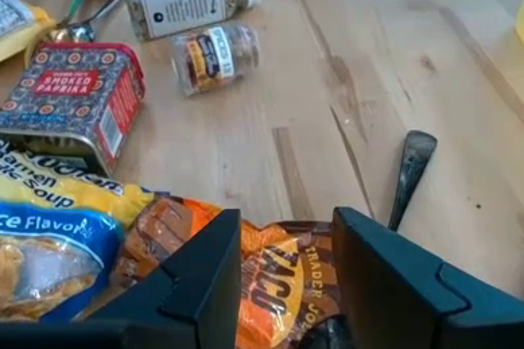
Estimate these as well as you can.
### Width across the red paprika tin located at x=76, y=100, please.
about 7.0 cm

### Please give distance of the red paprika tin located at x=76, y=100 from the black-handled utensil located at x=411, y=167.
about 20.2 cm

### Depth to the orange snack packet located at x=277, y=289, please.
about 21.2 cm

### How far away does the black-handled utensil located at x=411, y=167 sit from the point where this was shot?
about 26.4 cm

